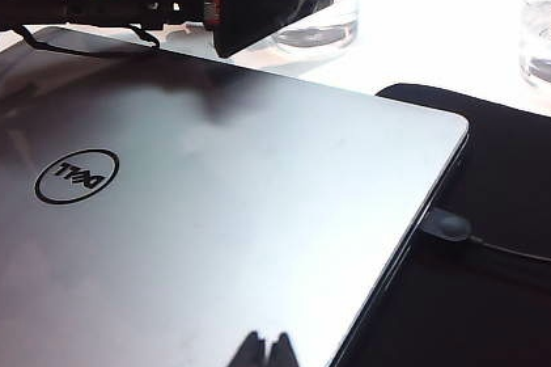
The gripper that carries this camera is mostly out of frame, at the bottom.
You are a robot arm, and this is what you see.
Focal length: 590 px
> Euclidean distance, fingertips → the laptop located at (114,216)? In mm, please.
192 millimeters
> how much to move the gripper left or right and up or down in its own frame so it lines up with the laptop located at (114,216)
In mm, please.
left 89 millimeters / down 92 millimeters
